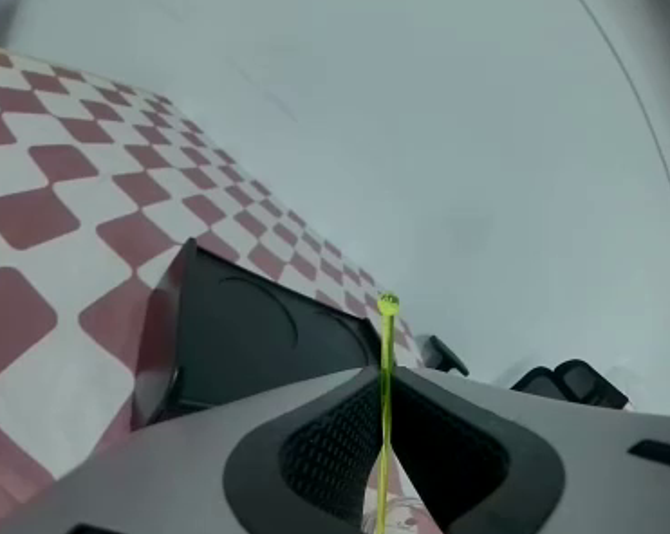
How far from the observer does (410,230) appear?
0.842m

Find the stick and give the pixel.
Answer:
(387, 381)

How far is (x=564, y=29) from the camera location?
1.780 ft

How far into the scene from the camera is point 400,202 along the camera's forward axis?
81.1 cm

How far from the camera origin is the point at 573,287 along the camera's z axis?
3.042 ft

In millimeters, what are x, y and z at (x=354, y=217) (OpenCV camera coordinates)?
(59, -153, 830)

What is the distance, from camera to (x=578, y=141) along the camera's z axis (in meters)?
0.699

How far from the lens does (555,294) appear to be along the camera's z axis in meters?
0.939

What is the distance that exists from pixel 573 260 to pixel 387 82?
1.026 meters

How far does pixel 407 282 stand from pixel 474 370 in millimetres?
561

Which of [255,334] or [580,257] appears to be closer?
[255,334]

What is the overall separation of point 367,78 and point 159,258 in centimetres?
71.6

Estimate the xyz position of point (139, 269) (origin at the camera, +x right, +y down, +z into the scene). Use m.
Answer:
(-0.199, 0.007, 0.258)

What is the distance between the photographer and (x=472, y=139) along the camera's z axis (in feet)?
2.390

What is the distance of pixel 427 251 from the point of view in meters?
0.869

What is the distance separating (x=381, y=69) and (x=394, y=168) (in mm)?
304

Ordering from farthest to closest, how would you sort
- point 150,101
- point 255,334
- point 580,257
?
point 580,257, point 150,101, point 255,334

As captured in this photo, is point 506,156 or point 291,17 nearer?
point 291,17
